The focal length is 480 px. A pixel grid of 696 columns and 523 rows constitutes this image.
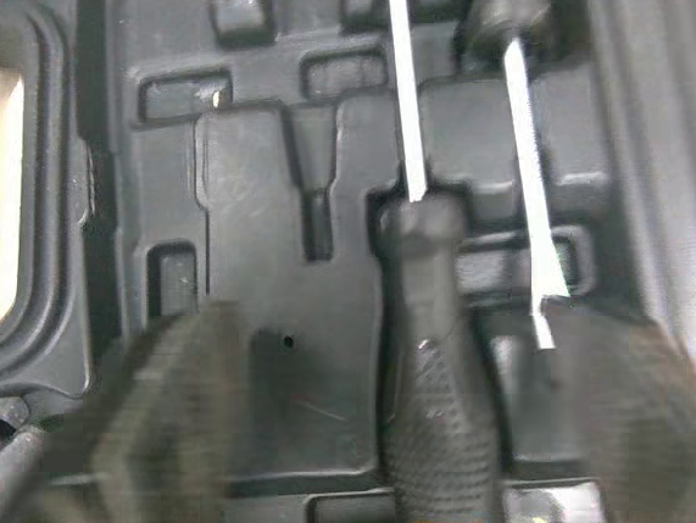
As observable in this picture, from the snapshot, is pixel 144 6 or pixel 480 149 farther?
pixel 144 6

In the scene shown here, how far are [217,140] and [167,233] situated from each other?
29 millimetres

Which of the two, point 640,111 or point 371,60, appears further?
point 371,60

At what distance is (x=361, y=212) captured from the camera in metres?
0.116

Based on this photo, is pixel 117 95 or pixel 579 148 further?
pixel 117 95

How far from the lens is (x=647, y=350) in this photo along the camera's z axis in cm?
6.6

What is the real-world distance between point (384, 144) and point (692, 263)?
0.072 m

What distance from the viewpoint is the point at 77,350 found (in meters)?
0.119

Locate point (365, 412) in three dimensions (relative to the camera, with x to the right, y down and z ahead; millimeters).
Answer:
(4, 34, 108)

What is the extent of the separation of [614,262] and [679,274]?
0.042 feet

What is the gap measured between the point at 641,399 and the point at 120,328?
11.8cm

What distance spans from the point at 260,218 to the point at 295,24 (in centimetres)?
5.7

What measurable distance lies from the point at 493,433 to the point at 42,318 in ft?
0.353

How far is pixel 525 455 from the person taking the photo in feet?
0.332

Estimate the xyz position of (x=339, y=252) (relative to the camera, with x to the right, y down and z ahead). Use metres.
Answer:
(-0.002, -0.002, 0.115)

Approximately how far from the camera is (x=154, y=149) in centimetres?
13.3

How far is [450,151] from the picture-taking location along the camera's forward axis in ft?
0.374

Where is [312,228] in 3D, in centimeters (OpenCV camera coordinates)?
(-0.9, -0.8, 11.9)

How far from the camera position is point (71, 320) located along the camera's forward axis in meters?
0.119

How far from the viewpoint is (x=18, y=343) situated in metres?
0.117

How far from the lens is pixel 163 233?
0.129 meters
